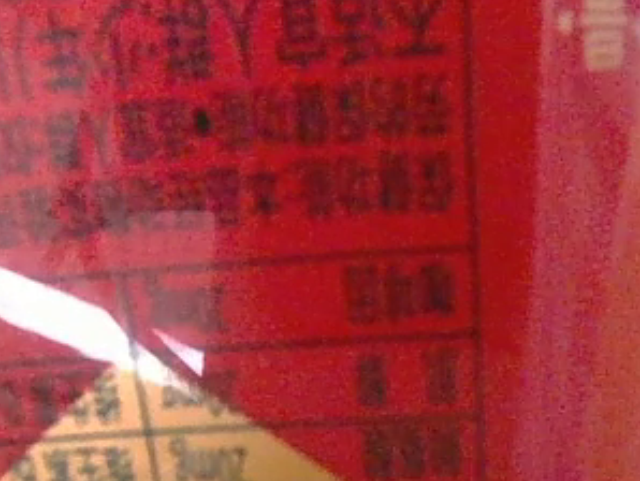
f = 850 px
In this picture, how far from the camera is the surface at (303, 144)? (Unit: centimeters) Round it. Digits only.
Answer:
5
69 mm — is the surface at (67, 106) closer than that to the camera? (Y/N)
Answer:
Y
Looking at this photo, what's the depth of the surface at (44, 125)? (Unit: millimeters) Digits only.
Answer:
52
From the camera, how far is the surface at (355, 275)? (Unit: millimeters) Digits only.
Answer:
52
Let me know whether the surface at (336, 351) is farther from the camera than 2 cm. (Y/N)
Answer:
Y
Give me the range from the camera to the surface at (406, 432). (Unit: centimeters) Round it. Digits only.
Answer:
5
